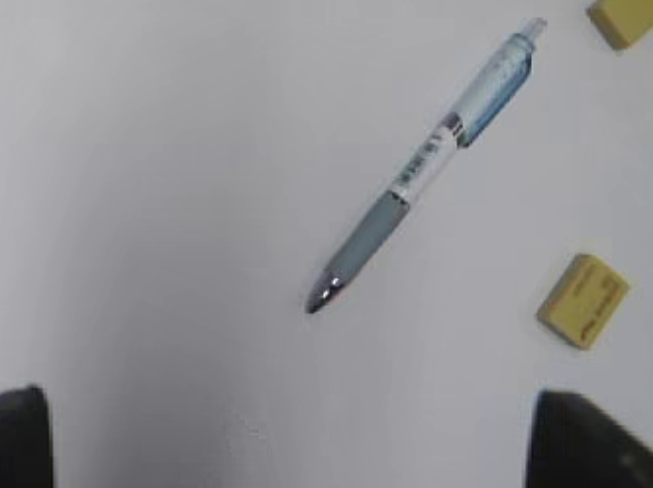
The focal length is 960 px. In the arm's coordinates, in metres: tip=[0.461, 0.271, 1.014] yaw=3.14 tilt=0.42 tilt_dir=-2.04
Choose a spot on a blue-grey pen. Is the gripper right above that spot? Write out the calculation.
Blue-grey pen: pixel (504, 75)
Spot straight below the gripper: (146, 292)
Offset right in the picture ~ 0.138 m
Offset up in the picture ~ 0.084 m
Picture right, in the arm's axes = (cos(yaw), sin(yaw)) = (cos(3.14), sin(3.14)) = (-1.000, 0.002)
Picture up, in the arm's axes = (-sin(yaw), cos(yaw)) = (-0.002, -1.000)
Move = offset right * picture right + offset up * picture up = 0.138 * (-1.000, 0.002) + 0.084 * (-0.002, -1.000) = (-0.138, -0.084) m
Target = tip + move = (0.461, 0.271) + (-0.138, -0.084) = (0.323, 0.187) m
Length of the move = sqrt((-0.138)**2 + (-0.084)**2) = 0.162 m
Lined up (within 0.02 m)? 0.162 >= 0.02, so no
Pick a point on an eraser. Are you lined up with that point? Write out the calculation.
Eraser: pixel (587, 294)
Spot straight below the gripper: (146, 292)
Offset right in the picture ~ 0.171 m
Offset up in the picture ~ -0.002 m
Picture right, in the arm's axes = (cos(yaw), sin(yaw)) = (cos(3.14), sin(3.14)) = (-1.000, 0.002)
Picture up, in the arm's axes = (-sin(yaw), cos(yaw)) = (-0.002, -1.000)
Move = offset right * picture right + offset up * picture up = 0.171 * (-1.000, 0.002) + (-0.002) * (-0.002, -1.000) = (-0.171, 0.002) m
Target = tip + move = (0.461, 0.271) + (-0.171, 0.002) = (0.290, 0.273) m
Length of the move = sqrt((-0.171)**2 + 0.002**2) = 0.171 m
Lined up (within 0.02 m)? 0.171 >= 0.02, so no
